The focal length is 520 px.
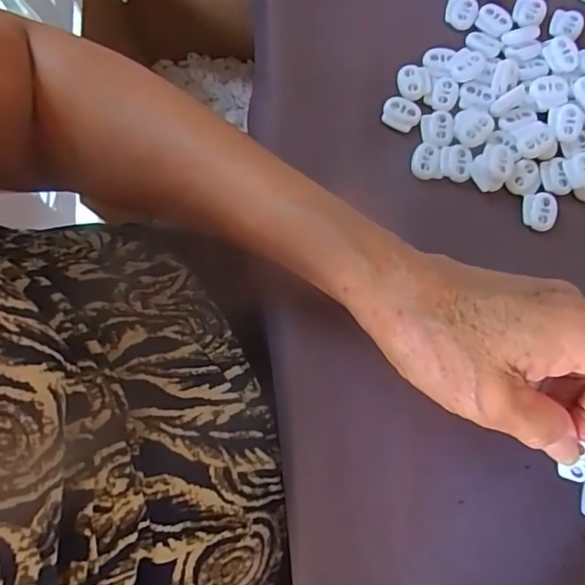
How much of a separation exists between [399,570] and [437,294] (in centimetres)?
15.0

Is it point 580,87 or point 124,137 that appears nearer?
point 124,137

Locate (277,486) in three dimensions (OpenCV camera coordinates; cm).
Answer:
(-0.8, 10.7, 29.1)

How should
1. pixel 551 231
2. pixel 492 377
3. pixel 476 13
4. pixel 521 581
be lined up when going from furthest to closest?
pixel 476 13, pixel 551 231, pixel 521 581, pixel 492 377

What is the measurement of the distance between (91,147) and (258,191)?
0.091m

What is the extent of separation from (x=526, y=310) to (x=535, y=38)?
0.206m

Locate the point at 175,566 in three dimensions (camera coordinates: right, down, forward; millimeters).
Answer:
(-52, 124, 242)

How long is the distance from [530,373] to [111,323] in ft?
0.656

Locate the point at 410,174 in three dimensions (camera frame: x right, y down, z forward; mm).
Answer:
(69, -69, 297)

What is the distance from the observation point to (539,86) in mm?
294

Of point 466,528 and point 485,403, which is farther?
point 466,528

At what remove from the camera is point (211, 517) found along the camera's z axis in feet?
0.853

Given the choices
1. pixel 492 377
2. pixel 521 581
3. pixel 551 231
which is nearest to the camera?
pixel 492 377

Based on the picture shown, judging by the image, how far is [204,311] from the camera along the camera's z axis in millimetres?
316

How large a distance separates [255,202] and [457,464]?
16.7cm

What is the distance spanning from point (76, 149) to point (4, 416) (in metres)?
0.143

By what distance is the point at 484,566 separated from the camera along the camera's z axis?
0.254 metres

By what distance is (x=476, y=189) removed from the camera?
0.956ft

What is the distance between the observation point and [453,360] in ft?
0.638

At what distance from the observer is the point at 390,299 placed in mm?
199

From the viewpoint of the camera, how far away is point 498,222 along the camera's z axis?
0.946 feet

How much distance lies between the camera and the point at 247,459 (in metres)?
0.281

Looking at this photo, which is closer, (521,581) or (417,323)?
(417,323)
